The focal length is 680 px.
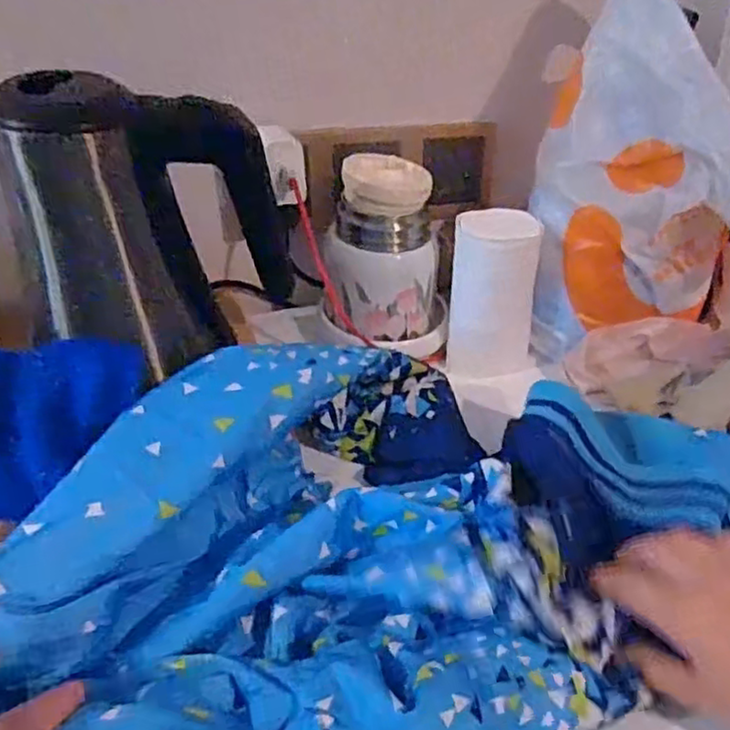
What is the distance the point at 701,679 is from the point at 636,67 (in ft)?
1.365

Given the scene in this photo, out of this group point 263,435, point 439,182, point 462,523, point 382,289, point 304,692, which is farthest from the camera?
point 439,182

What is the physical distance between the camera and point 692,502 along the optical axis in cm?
42.4

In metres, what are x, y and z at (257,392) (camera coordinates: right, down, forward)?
(-0.067, 0.020, 0.458)

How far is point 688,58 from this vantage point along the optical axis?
47.5cm

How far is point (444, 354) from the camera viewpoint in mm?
617

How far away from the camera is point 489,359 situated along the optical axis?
61.3 cm

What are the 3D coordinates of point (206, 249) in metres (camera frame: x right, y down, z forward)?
(-0.139, -0.101, 0.665)

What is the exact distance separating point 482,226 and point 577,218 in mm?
75

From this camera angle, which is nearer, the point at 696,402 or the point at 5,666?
the point at 5,666

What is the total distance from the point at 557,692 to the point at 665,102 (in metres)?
0.410

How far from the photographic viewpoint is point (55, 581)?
374mm

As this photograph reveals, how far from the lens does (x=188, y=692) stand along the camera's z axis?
315mm

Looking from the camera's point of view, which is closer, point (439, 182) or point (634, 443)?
point (634, 443)

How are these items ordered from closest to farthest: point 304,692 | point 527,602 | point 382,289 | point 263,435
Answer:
point 304,692 → point 527,602 → point 263,435 → point 382,289

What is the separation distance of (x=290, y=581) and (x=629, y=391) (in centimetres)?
32.7

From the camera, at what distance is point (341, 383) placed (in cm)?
48.7

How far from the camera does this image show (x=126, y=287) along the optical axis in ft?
1.674

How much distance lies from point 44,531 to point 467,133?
470mm

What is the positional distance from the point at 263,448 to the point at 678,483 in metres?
0.278

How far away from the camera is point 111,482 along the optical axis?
1.355 ft

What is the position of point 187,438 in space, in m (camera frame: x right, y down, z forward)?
(-0.106, 0.047, 0.433)

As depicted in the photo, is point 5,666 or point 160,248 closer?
point 5,666
